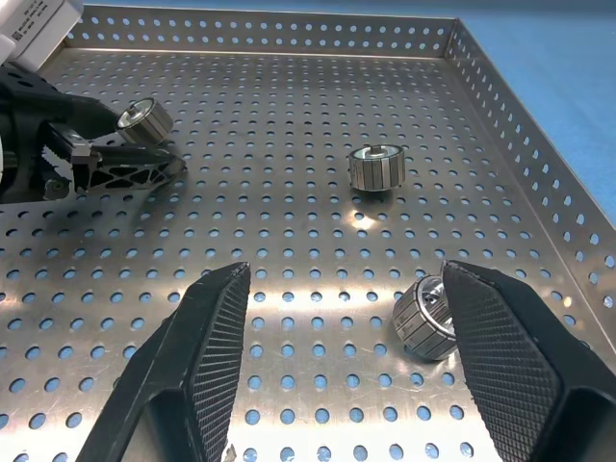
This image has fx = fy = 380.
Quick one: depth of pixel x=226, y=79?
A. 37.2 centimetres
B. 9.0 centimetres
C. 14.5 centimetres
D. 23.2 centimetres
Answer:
A
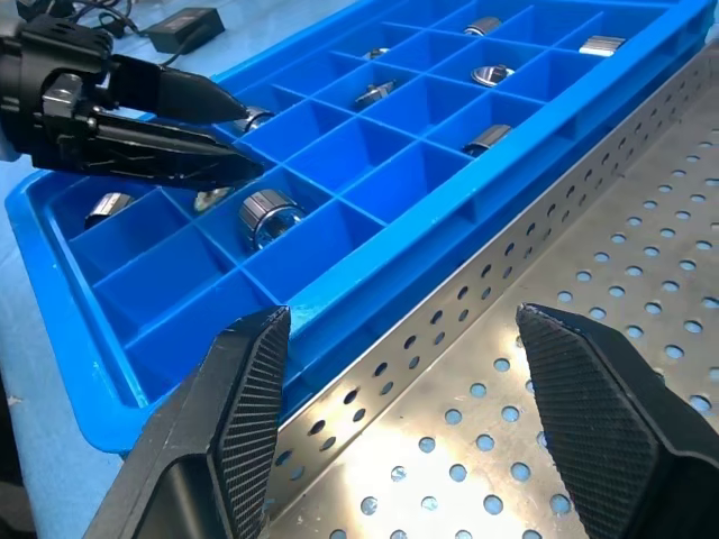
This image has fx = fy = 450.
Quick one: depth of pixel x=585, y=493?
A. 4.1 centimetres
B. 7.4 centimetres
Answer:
B
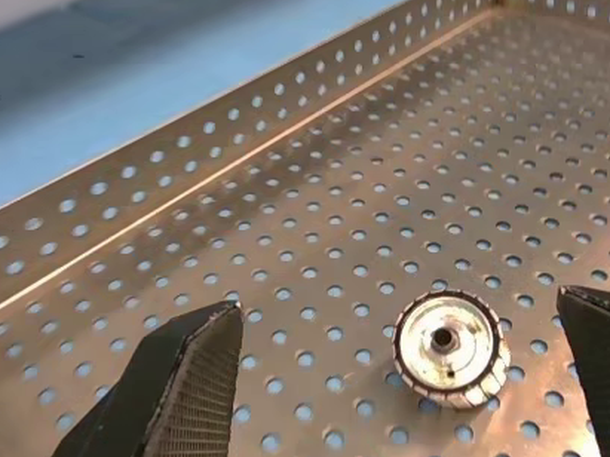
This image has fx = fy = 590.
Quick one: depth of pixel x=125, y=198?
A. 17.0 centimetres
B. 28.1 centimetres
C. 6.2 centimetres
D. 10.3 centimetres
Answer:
B
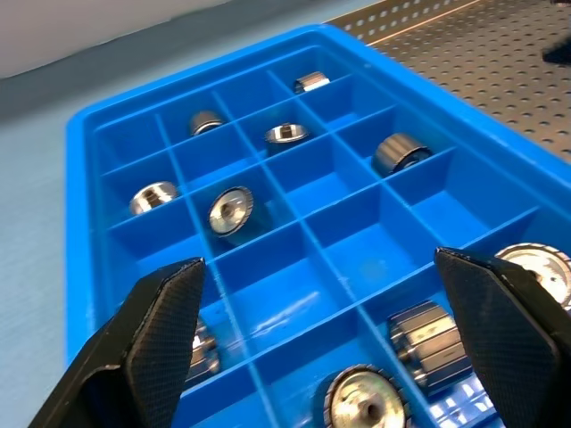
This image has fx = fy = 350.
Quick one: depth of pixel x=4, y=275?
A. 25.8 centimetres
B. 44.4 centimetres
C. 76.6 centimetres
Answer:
A
